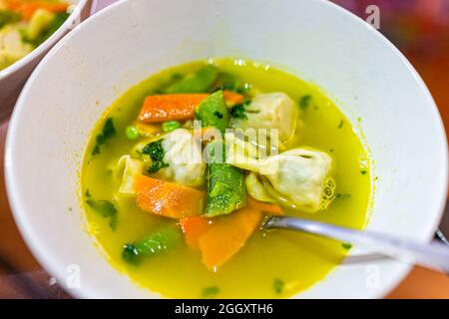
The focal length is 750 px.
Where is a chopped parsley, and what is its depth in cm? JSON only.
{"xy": [156, 156], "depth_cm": 32.3}
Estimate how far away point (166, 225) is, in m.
0.308
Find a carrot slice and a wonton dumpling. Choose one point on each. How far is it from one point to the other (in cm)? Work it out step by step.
Carrot slice: at (176, 106), depth ≈ 34.0 cm
Wonton dumpling: at (270, 115), depth ≈ 33.2 cm
Gap across the image ≈ 4.3 cm
Depth gap = 34.0 - 33.2 = 0.8 cm
Total distance = √(gap across the image² + depth gap²) = √(4.3² + 0.8²) = 4.4 cm
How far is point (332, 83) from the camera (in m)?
0.345
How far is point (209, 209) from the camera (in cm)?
30.7
